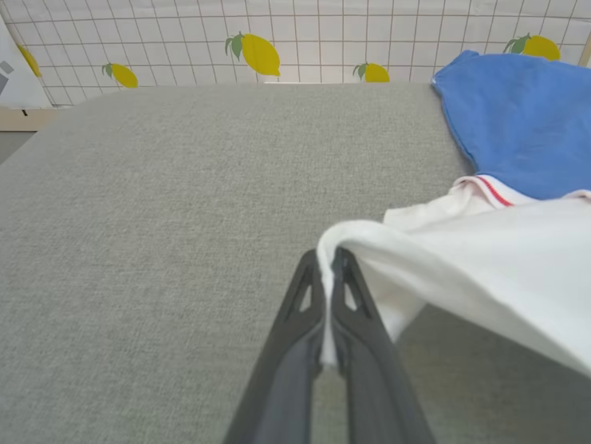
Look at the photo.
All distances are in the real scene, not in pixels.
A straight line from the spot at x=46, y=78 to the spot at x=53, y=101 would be 63 millimeters long.
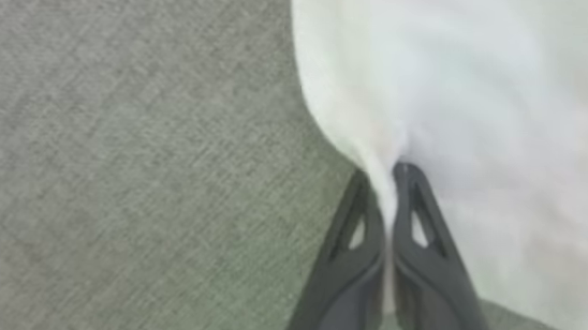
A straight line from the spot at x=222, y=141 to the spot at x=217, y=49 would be 16 millimeters long.
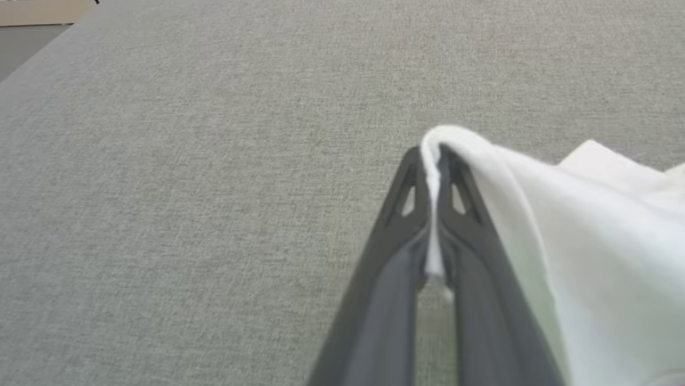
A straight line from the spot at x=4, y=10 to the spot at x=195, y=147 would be 1397 millimeters long.
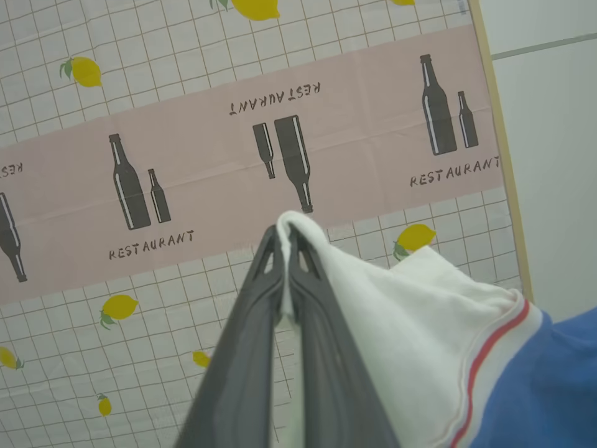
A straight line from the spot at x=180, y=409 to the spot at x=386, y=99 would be 733 millimeters long.
